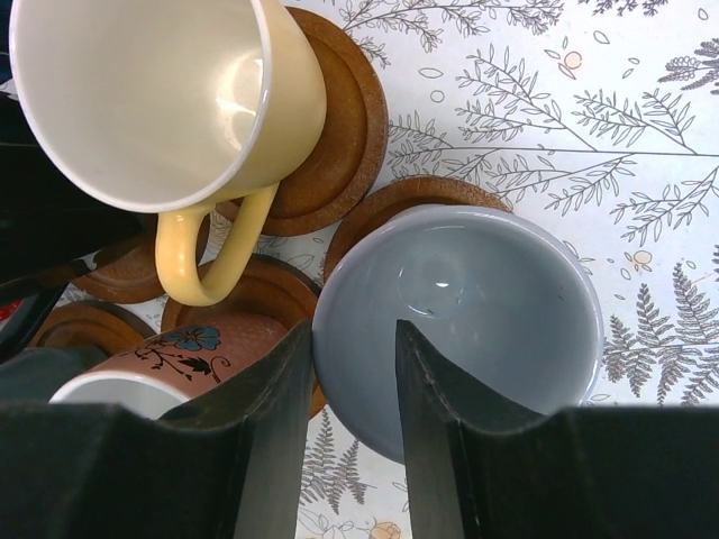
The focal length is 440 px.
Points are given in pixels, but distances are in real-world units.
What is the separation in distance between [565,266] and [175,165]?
14.4cm

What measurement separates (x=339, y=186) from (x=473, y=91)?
0.257 ft

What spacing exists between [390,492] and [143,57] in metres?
0.261

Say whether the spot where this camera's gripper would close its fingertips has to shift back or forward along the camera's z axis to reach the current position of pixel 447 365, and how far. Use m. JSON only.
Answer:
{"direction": "back", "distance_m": 0.047}

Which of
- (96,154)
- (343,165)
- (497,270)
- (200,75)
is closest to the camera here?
(96,154)

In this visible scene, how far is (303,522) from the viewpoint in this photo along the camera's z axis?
0.290 metres

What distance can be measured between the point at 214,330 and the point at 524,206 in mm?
158

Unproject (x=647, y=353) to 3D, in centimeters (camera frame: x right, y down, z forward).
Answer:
(14.8, 4.0, 22.5)

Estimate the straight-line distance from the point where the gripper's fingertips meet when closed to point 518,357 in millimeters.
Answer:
63

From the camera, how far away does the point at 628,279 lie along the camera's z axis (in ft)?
0.713

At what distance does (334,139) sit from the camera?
0.710 ft

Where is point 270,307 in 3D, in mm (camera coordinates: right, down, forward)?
(-50, 18, 245)

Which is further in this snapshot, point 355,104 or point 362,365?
point 355,104

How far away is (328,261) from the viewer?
0.758 ft

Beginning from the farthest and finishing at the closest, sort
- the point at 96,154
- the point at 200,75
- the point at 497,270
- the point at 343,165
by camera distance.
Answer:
the point at 343,165, the point at 200,75, the point at 497,270, the point at 96,154

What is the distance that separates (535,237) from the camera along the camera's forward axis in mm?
128

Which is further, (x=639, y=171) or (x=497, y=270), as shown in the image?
(x=639, y=171)

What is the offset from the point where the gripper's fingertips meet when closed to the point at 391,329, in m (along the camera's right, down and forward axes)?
(0.014, 0.003, 0.029)

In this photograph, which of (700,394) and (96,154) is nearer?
(96,154)

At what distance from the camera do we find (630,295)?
0.219 m

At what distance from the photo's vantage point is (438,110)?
0.214m

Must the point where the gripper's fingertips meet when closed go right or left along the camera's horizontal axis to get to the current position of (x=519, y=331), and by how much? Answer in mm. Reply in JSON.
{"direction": "right", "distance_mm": 61}

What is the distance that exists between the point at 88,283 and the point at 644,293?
0.307 metres

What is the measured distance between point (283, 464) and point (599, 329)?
0.349ft

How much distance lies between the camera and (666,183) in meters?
0.204

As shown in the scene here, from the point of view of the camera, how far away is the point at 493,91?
0.681 feet

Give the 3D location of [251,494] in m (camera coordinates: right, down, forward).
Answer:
(-0.015, 0.031, 0.062)
